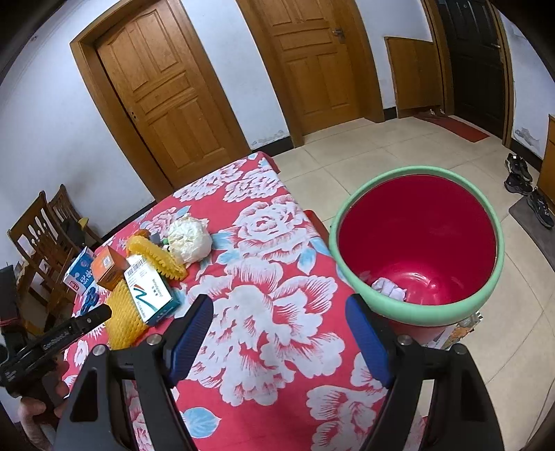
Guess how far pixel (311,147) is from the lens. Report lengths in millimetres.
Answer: 1645 millimetres
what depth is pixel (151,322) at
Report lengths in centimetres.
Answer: 20.3 centimetres
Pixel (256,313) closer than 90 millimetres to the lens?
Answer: No
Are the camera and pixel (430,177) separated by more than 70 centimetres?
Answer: No
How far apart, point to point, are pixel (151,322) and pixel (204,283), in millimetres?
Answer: 83 millimetres
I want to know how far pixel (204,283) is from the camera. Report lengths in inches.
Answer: 9.3 inches
